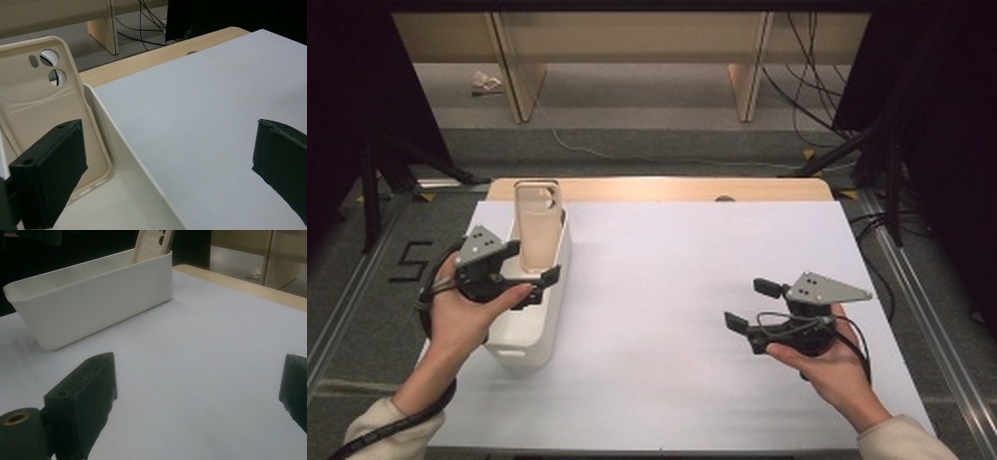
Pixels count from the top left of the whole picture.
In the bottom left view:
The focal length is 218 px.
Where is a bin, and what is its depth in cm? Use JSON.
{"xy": [92, 297], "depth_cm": 34.4}
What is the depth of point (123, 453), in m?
0.212
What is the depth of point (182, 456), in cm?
20.5
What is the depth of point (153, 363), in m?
0.310
